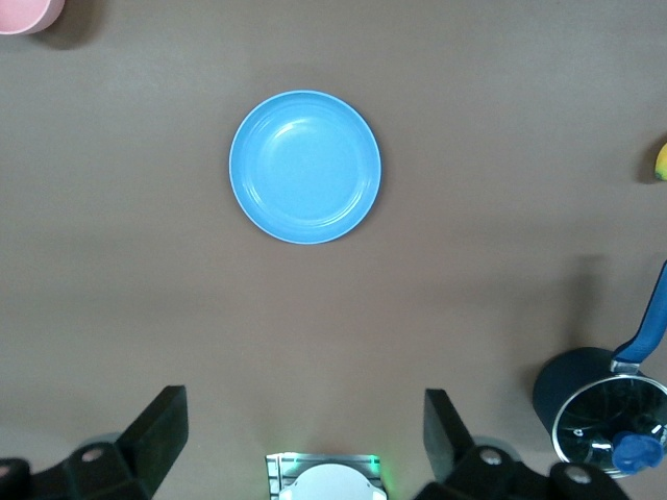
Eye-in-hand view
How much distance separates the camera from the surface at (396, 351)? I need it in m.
0.620 metres or so.
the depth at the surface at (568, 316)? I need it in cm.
The surface at (568, 316) sits about 59.4 centimetres away.
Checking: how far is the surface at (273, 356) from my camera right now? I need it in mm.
Around 631 millimetres.
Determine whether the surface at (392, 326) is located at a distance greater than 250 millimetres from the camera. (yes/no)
Yes
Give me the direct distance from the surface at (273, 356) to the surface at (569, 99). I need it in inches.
It's about 21.6 inches.
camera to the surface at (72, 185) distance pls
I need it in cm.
It's about 56.7 centimetres away.
